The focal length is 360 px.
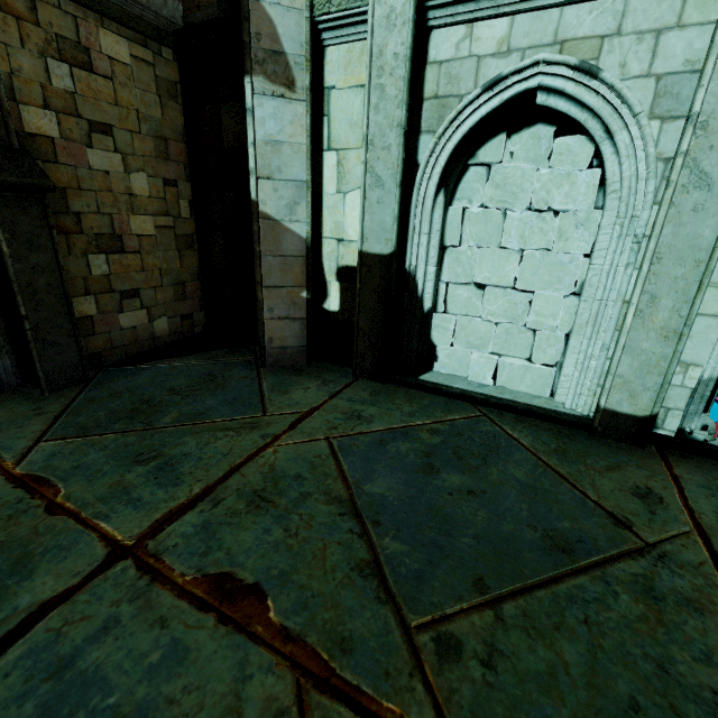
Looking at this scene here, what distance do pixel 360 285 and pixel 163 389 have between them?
3251 mm

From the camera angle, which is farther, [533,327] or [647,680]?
[533,327]

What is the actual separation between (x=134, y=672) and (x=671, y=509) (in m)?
4.42

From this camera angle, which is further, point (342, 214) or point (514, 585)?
point (342, 214)

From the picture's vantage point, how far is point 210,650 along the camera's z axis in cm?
210

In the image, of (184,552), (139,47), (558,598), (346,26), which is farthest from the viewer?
(139,47)

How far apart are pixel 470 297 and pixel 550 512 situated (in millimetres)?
3255

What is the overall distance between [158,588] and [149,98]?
6.76 m

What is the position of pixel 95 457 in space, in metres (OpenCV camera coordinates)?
(-2.71, 1.01, 3.70)

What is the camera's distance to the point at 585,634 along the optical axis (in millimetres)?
2283

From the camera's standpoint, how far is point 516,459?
13.1 ft

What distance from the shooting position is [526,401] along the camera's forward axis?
5.14 meters

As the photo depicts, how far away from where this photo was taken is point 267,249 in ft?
18.1

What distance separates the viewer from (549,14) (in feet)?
12.6

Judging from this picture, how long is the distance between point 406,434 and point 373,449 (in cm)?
54

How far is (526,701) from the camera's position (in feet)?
6.38

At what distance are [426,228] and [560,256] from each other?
1791mm

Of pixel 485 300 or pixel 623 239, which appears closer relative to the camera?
pixel 623 239

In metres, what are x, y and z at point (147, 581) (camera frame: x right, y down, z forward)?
(-1.46, 1.53, 2.47)

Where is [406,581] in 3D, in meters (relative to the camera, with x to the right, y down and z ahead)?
(0.34, 1.59, 2.56)

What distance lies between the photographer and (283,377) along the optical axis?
5.79m

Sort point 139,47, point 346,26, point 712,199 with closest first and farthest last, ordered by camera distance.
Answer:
1. point 712,199
2. point 346,26
3. point 139,47

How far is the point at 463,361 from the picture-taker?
578 centimetres
